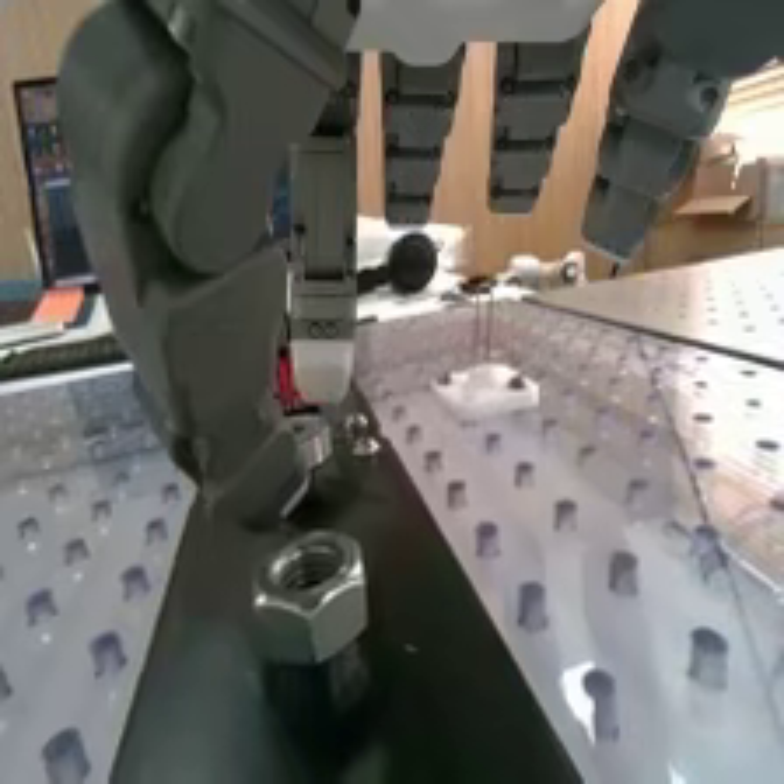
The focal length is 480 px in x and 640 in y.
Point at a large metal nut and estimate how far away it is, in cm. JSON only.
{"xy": [309, 596], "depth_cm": 7.6}
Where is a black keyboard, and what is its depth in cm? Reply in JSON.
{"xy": [96, 351], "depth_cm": 80.7}
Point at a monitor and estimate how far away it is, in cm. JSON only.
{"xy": [61, 250], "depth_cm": 94.1}
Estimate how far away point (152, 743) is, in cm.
7.8
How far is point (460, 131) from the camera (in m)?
2.508
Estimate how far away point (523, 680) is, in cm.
8.1
